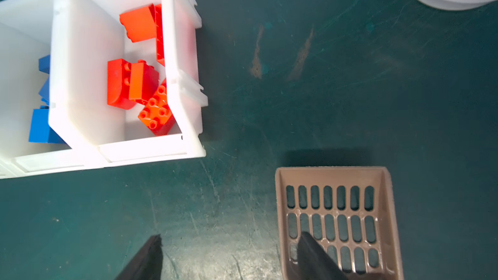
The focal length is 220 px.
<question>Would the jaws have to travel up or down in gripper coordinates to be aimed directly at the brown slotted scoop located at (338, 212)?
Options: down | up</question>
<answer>down</answer>
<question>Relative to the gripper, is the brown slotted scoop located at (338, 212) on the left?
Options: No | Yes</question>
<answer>No</answer>
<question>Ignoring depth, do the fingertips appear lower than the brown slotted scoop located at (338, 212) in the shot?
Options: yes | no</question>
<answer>yes</answer>
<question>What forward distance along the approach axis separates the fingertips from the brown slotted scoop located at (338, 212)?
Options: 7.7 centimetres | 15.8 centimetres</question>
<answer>7.7 centimetres</answer>
